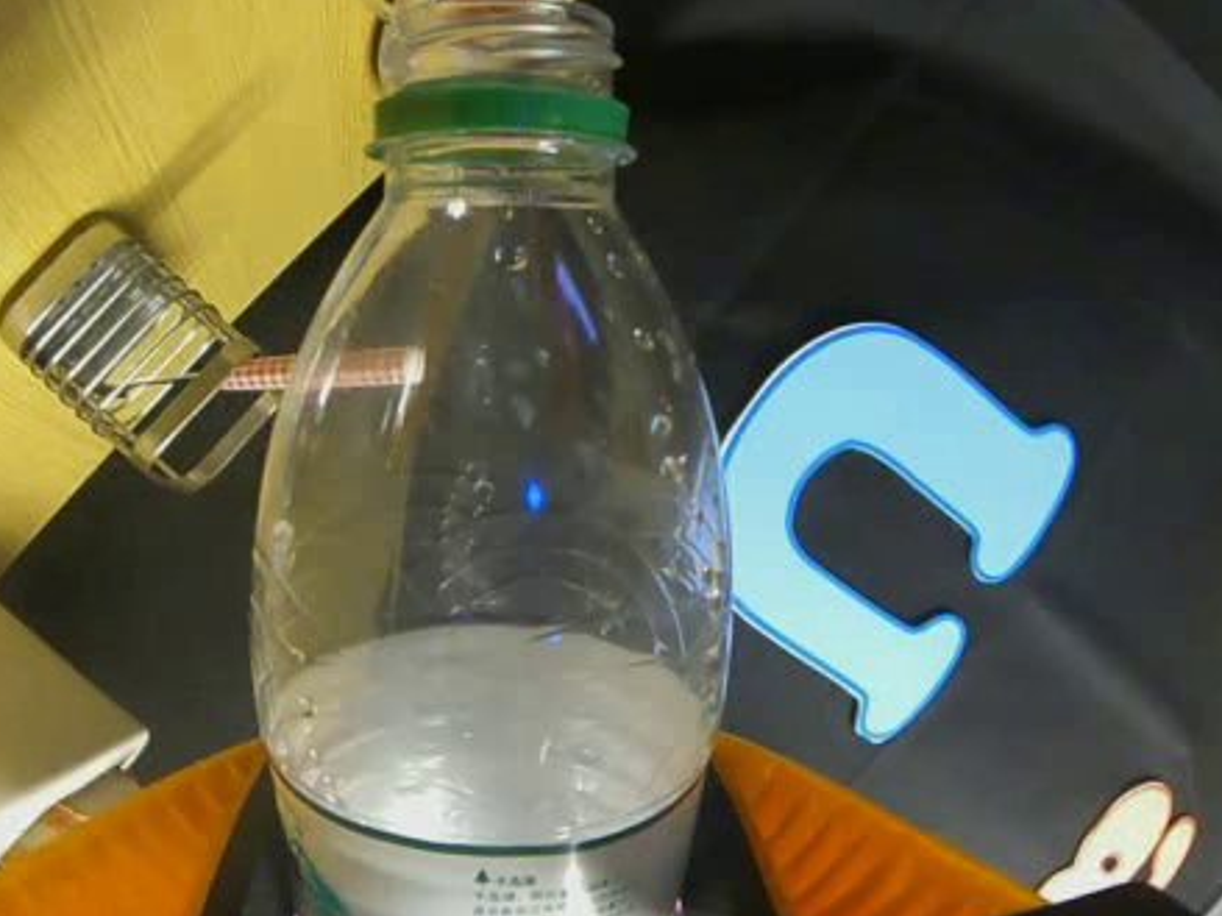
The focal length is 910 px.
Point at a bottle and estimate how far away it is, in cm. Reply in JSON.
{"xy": [491, 577], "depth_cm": 9.5}
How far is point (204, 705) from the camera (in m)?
0.562
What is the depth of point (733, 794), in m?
0.113
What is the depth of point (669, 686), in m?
0.100
